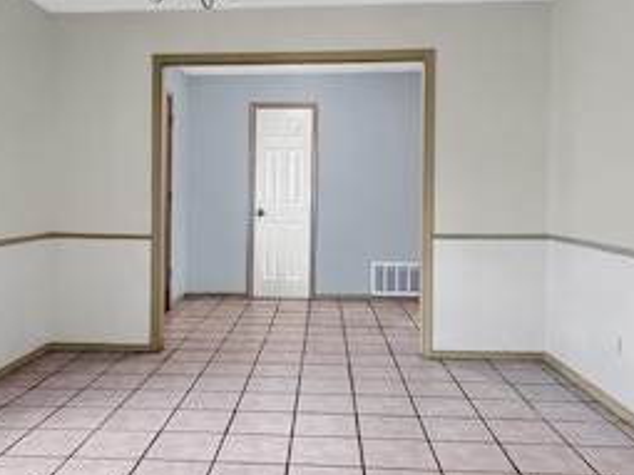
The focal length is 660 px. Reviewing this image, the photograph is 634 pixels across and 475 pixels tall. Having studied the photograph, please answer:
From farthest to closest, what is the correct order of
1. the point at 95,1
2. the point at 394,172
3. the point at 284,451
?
the point at 394,172, the point at 95,1, the point at 284,451

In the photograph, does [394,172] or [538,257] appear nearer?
[538,257]

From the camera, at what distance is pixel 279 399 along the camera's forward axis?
12.3 feet

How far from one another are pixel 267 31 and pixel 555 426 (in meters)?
3.04

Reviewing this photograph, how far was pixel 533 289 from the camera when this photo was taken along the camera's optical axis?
4.73 m

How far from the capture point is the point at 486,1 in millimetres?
4530

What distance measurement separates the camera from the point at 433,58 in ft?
15.0

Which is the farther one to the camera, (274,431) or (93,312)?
(93,312)

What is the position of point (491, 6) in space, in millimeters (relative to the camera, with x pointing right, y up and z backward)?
(1172, 1597, -4558)

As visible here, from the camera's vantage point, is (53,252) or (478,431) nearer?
(478,431)

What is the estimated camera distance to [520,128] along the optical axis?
15.2 ft

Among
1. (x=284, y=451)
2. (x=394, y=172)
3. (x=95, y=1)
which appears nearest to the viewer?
(x=284, y=451)

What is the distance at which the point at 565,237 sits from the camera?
438cm

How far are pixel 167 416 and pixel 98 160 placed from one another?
6.98ft

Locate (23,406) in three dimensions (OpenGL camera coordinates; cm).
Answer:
(-160, -91, -349)

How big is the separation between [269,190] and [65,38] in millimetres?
3053

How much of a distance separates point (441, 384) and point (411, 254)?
10.5 ft

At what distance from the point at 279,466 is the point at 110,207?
102 inches

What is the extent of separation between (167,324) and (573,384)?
3.28m

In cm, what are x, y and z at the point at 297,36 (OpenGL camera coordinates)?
(-16, 142, -455)

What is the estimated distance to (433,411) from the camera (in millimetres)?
3632

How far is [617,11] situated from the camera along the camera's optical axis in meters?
3.58

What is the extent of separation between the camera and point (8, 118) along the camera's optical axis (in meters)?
3.98
